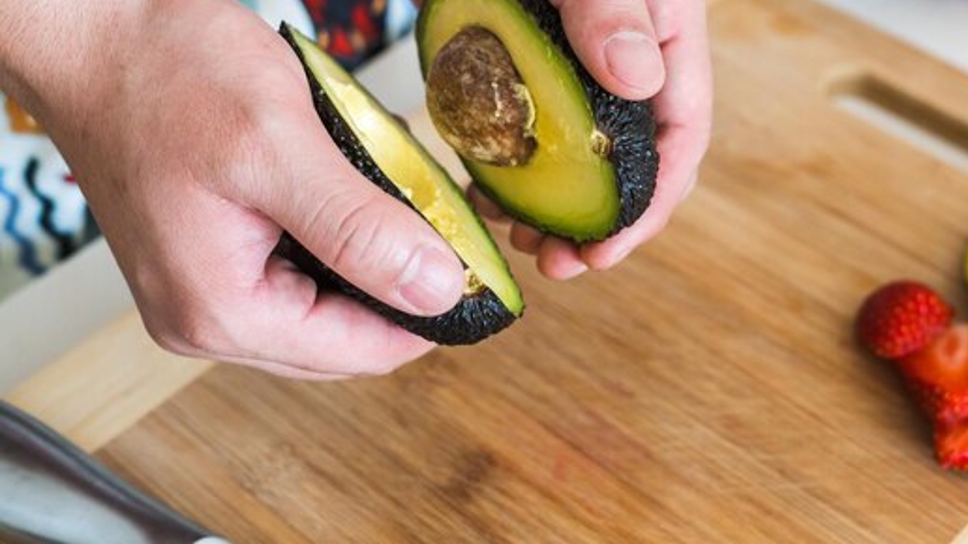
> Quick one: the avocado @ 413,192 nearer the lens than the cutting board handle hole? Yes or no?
Yes
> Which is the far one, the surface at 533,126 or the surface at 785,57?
The surface at 785,57
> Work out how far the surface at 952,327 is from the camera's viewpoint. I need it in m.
0.704m
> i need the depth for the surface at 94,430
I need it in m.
0.682m
